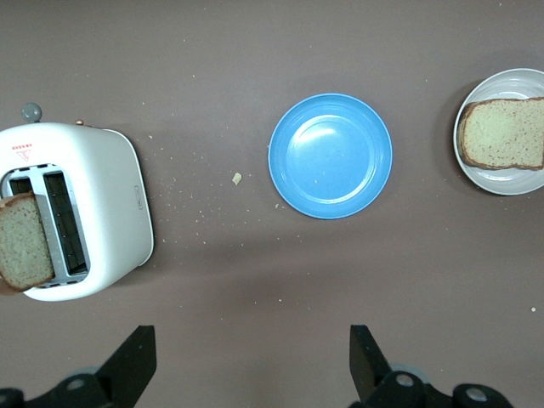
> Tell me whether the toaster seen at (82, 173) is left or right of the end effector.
For the toaster seen at (82, 173), it's left.
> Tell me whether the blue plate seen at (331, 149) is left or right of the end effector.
For the blue plate seen at (331, 149), it's right.
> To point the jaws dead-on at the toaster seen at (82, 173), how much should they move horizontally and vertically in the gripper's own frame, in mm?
Aligning the claw with the toaster seen at (82, 173) in gripper coordinates takes 222 millimetres left and 82 millimetres up.
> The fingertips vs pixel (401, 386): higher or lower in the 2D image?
In the 2D image, the fingertips appear higher than pixel (401, 386).
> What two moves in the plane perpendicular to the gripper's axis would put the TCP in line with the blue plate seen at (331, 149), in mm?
Move the gripper 103 millimetres right and 125 millimetres up.
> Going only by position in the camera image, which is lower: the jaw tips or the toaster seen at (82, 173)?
The jaw tips are lower in the camera image.
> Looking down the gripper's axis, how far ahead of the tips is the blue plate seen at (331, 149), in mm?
Approx. 388 millimetres.
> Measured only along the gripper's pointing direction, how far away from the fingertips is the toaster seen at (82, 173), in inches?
Roughly 9.3 inches ahead of the tips.
